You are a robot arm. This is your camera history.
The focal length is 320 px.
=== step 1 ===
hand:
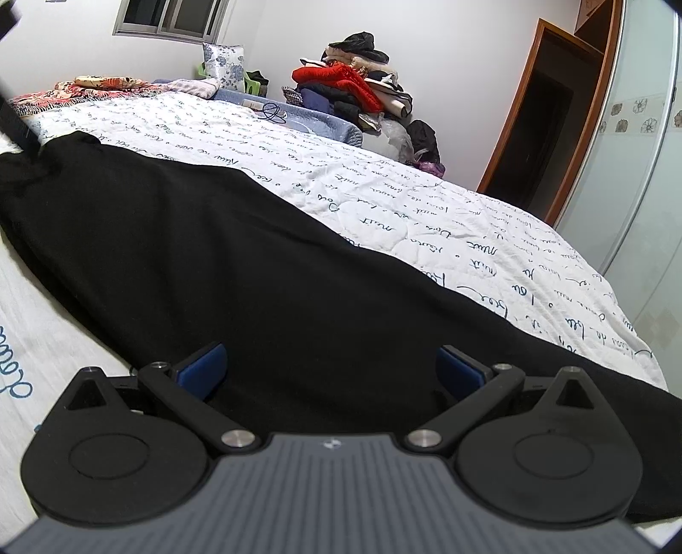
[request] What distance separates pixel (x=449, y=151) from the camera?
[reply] 252.1 cm
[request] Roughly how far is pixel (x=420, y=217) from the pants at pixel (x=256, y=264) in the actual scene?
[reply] 27.0 cm
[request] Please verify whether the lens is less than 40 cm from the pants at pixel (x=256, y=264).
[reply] yes
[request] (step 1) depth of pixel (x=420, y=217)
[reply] 41.0 cm
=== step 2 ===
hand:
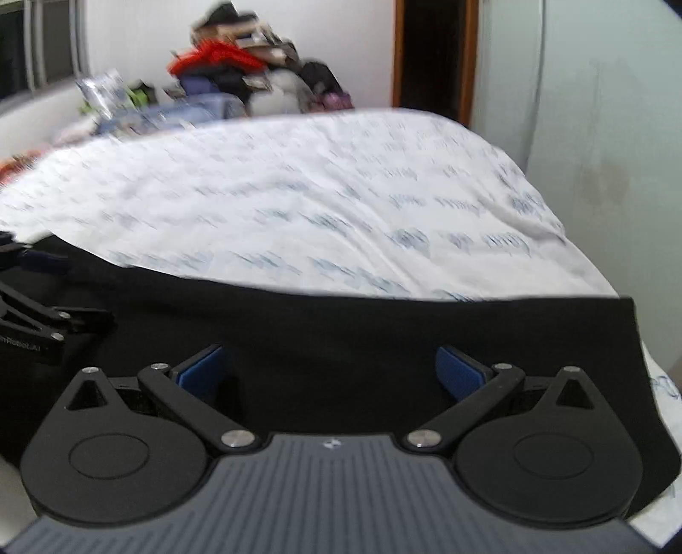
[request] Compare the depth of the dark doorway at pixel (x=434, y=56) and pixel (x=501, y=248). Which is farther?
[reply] the dark doorway at pixel (x=434, y=56)
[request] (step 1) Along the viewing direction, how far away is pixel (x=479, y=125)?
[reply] 232.8 cm
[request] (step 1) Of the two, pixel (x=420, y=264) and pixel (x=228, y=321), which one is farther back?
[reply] pixel (x=420, y=264)
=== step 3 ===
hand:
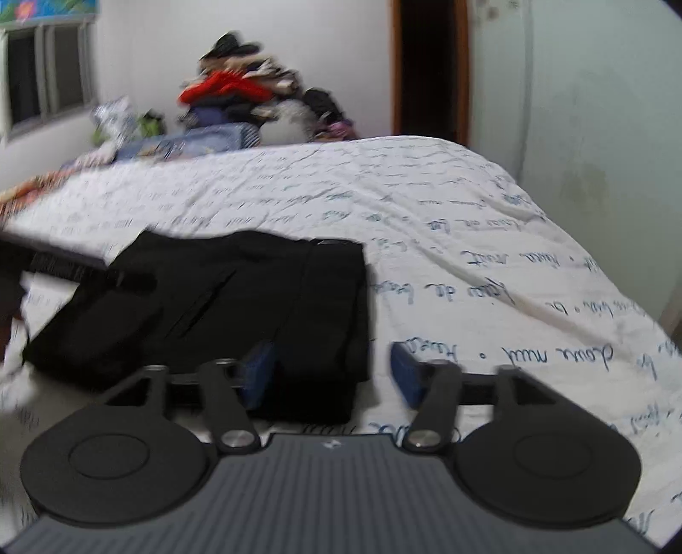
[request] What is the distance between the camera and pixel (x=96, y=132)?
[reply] 206.9 cm
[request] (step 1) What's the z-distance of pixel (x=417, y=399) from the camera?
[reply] 15.0 cm
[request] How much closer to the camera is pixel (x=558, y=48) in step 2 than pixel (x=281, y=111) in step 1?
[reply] 80.5 cm
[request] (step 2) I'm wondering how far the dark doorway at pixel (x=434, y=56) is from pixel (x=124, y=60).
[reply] 327.4 cm
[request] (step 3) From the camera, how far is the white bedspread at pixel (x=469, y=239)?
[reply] 30.2 cm
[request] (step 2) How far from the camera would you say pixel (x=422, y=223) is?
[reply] 25.3 cm
